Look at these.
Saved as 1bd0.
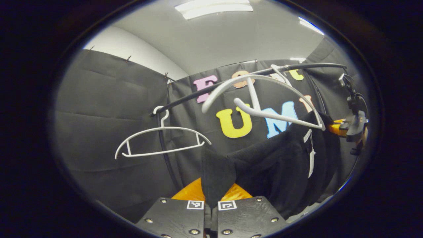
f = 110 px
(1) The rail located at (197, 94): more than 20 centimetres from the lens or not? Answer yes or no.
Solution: yes
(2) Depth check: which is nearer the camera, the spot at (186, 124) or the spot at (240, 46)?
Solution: the spot at (186, 124)
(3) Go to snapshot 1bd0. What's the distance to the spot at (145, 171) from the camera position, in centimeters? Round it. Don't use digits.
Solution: sixty-eight centimetres
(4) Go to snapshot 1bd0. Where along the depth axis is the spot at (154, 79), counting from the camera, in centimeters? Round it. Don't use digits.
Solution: one hundred six centimetres
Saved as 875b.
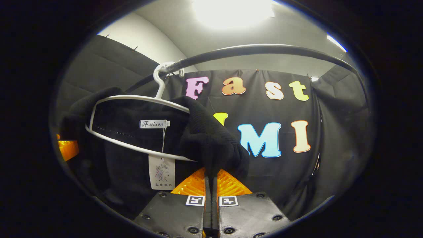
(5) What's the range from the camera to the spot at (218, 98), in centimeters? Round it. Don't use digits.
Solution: ninety-four centimetres
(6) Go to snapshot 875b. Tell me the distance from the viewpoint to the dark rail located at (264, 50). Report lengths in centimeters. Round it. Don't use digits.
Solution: fourteen centimetres
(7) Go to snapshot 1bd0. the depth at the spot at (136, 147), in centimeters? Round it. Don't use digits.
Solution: sixty-six centimetres
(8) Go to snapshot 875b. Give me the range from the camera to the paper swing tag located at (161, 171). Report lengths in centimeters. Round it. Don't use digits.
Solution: fifteen centimetres
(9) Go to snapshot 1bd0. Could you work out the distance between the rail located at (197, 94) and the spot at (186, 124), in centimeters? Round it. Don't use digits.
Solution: eighty-six centimetres
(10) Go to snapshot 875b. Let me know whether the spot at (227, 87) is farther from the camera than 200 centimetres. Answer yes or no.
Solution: no
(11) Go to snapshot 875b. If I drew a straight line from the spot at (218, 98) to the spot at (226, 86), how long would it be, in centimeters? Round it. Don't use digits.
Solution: seventeen centimetres
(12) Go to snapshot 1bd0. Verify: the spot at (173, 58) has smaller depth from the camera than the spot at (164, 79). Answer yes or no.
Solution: no
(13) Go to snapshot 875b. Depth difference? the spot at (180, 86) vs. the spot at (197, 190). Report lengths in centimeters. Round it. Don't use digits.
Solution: one hundred seven centimetres
